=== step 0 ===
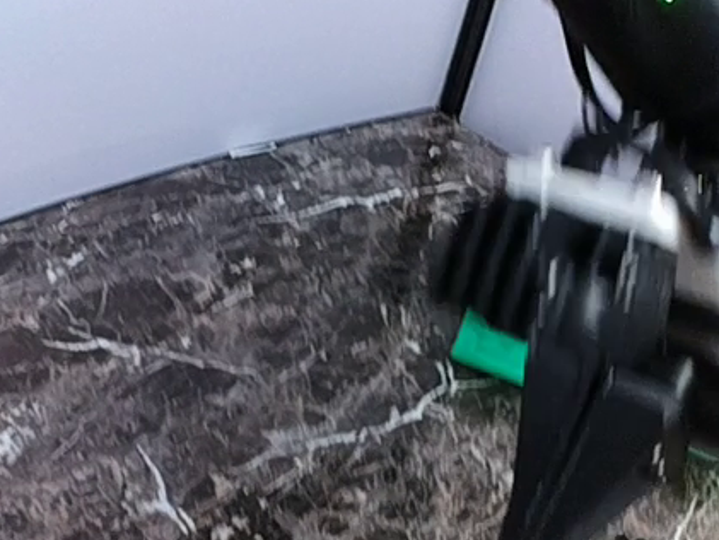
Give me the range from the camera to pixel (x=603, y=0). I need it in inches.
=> about 5.4 in
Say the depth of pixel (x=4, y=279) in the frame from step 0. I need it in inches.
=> about 17.5 in
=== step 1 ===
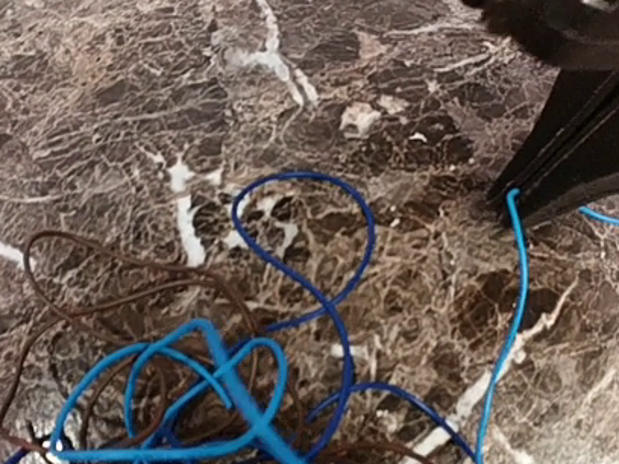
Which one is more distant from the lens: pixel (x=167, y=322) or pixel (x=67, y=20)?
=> pixel (x=67, y=20)
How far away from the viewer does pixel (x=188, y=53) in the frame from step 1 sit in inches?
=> about 7.4 in
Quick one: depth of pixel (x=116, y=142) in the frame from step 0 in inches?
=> about 22.7 in
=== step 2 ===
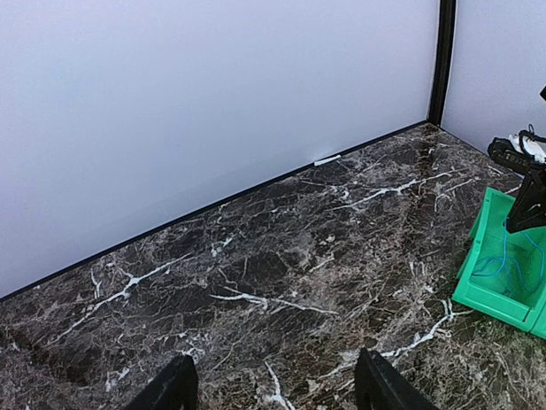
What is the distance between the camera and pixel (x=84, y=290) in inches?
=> about 16.4 in
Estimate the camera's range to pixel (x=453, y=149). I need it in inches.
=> about 23.6 in
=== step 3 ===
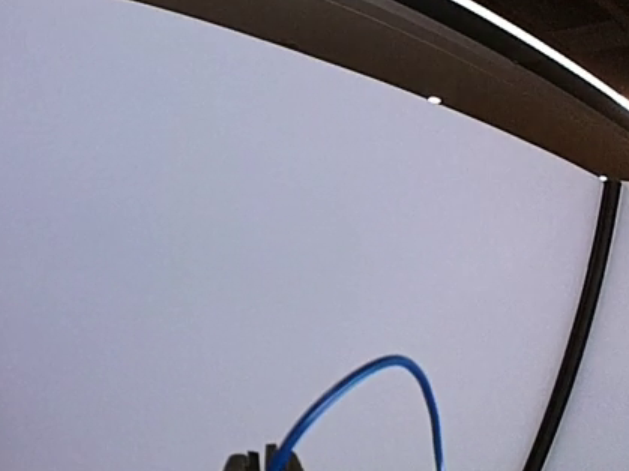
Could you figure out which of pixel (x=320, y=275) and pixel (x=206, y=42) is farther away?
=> pixel (x=320, y=275)
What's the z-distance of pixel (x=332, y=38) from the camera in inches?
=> about 102.6 in
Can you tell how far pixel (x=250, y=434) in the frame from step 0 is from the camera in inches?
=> about 15.2 in
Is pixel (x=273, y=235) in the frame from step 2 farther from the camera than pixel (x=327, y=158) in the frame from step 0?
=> nope
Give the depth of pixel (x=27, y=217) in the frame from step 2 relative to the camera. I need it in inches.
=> about 15.4 in
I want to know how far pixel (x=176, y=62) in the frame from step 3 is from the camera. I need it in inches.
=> about 23.5 in
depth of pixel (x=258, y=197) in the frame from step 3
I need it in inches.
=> about 26.2 in
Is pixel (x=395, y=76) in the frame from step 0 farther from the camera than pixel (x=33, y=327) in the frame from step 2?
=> yep
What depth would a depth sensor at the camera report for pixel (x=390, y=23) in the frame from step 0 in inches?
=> about 29.3 in
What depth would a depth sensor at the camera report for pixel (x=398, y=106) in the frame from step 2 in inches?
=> about 26.2 in
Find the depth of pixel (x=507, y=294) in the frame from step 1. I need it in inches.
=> about 6.6 in
